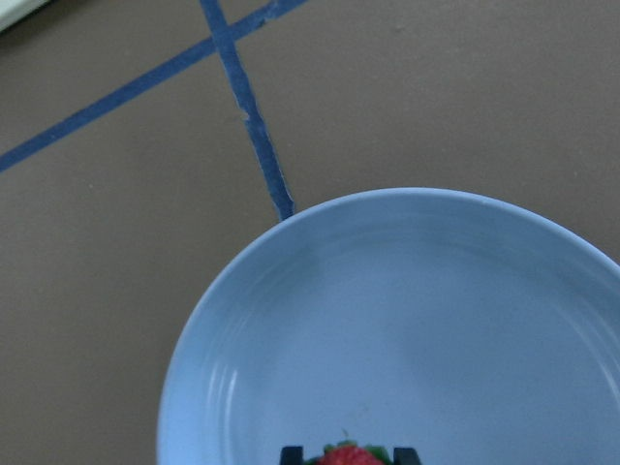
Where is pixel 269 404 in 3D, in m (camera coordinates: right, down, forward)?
(-0.020, 0.086, 0.222)

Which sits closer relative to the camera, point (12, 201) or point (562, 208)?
point (562, 208)

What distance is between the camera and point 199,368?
0.725ft

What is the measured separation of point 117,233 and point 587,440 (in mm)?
267

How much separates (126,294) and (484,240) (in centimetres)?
20.6

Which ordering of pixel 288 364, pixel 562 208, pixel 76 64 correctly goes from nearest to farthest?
pixel 562 208, pixel 288 364, pixel 76 64

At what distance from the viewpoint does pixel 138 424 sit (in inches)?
10.33

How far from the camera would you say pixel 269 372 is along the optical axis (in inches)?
8.80

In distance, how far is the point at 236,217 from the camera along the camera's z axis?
0.25 metres

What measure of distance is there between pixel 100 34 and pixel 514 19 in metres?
0.25

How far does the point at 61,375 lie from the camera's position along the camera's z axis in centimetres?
28.3

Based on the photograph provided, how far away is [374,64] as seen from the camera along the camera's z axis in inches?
9.31

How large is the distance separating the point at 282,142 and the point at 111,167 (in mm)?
116

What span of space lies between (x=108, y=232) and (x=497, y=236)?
0.740 ft

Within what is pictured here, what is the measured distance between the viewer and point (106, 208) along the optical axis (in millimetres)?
282

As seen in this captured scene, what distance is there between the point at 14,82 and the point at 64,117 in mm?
58

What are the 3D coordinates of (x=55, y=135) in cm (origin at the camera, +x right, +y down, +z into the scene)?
(-17.1, -6.4, 29.9)

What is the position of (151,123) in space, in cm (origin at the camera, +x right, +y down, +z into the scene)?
(-9.8, -6.7, 27.7)

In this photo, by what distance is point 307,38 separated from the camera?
25.0 cm

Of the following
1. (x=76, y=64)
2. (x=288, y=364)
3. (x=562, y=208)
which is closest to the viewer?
(x=562, y=208)

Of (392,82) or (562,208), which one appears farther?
(392,82)

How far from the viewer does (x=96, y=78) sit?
293 mm

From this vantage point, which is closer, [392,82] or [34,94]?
[392,82]
